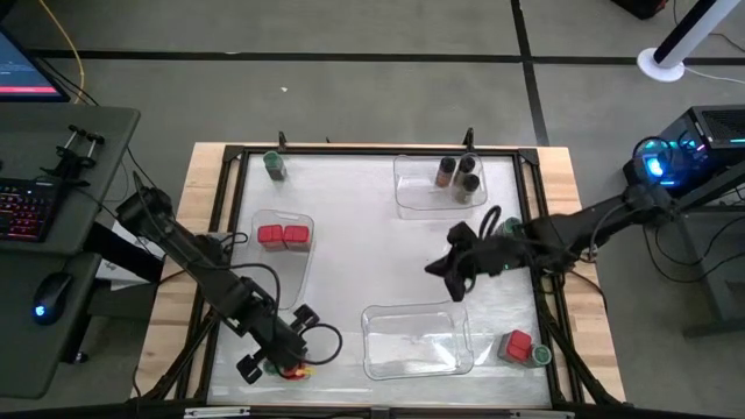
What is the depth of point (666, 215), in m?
0.677
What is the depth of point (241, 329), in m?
0.632
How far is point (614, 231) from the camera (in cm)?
78.3
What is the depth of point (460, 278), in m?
0.686
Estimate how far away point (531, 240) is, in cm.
67.2
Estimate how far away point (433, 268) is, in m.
0.778
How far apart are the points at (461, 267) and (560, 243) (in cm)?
18.3
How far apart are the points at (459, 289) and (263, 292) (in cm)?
35.0
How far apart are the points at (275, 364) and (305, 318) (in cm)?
10.5
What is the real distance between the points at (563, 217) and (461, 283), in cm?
21.7
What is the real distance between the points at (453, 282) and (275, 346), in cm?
32.7
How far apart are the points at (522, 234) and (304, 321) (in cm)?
45.5
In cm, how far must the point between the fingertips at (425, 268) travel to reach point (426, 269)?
0.7
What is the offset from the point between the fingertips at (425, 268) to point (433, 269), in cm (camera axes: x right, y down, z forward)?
1.4, -0.1, -2.0
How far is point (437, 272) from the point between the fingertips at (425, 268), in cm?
3.1
